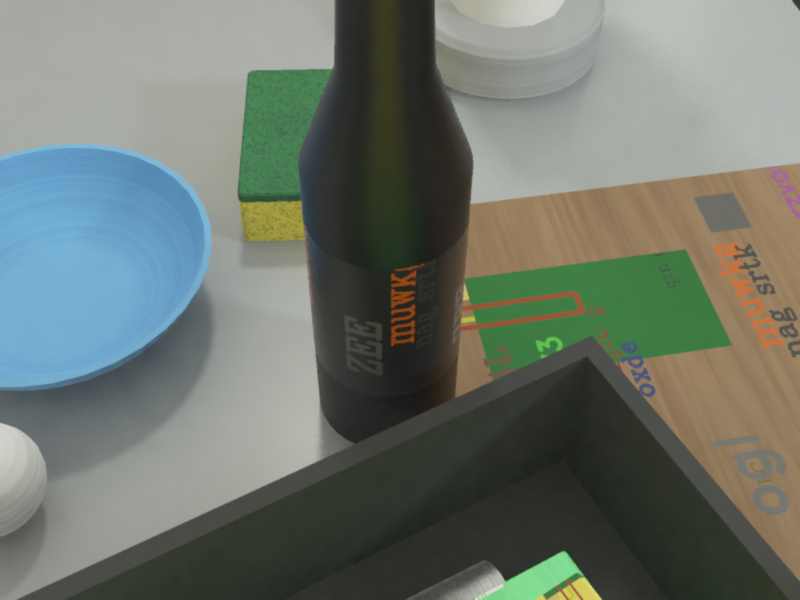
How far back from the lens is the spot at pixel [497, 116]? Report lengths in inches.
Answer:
23.2 inches.
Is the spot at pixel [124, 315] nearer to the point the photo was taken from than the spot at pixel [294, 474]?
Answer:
No.
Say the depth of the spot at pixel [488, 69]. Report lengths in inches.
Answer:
22.8 inches.
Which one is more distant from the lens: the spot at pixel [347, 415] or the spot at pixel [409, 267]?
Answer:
The spot at pixel [347, 415].
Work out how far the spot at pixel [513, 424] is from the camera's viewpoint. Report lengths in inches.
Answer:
15.5 inches.
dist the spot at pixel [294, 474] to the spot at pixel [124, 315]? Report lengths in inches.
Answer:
6.8 inches.
